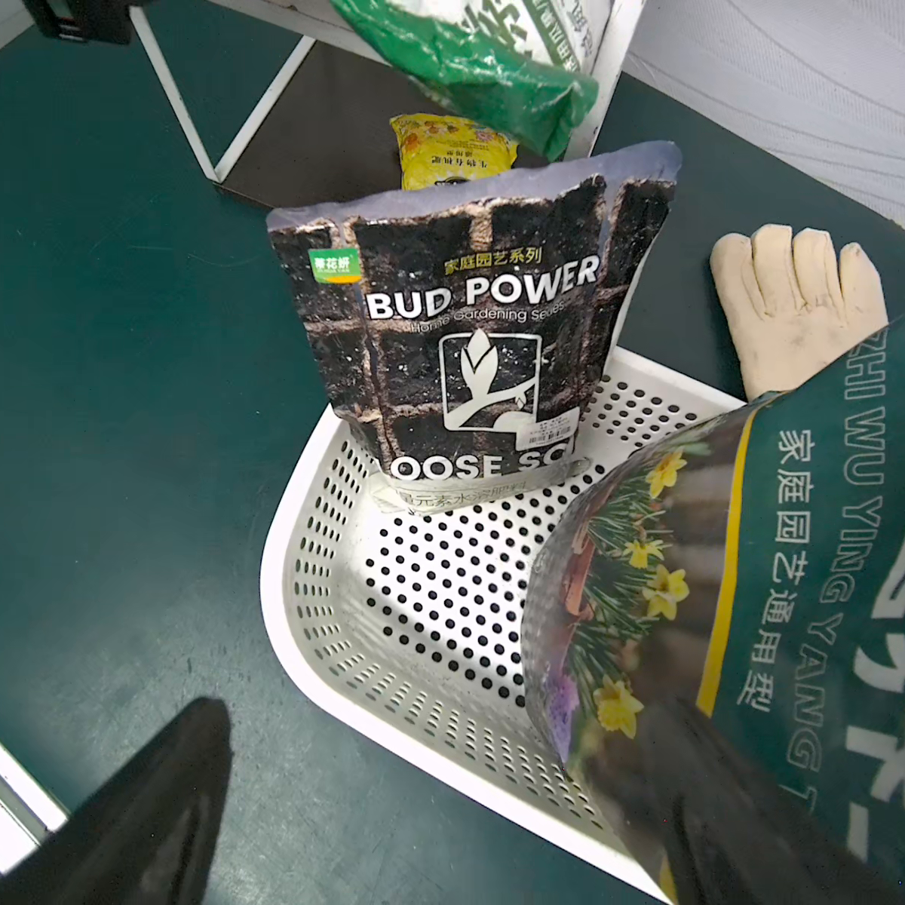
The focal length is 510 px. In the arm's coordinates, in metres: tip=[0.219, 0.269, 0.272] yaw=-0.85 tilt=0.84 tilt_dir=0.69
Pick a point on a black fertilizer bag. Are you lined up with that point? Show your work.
Black fertilizer bag: at (461, 290)
Where the gripper would land if lowered vertically: (413, 679)
Gap right in the image ≈ 0.016 m
Gap up in the image ≈ 0.155 m
Image right, in the arm's axes = (cos(yaw), sin(yaw)) = (cos(-0.85), sin(-0.85)) = (0.660, -0.751)
Image up, in the arm's axes = (-sin(yaw), cos(yaw)) = (0.751, 0.660)
Move = gap right · image right + gap up · image up = 0.016 · (0.660, -0.751) + 0.155 · (0.751, 0.660) = (0.127, 0.090) m
Target = tip + move = (0.219, 0.269) + (0.127, 0.090) = (0.346, 0.359) m
Distance to move = √(0.127² + 0.090²) = 0.156 m
Lined up (within 0.02 m)? 0.156 ≥ 0.02, so no
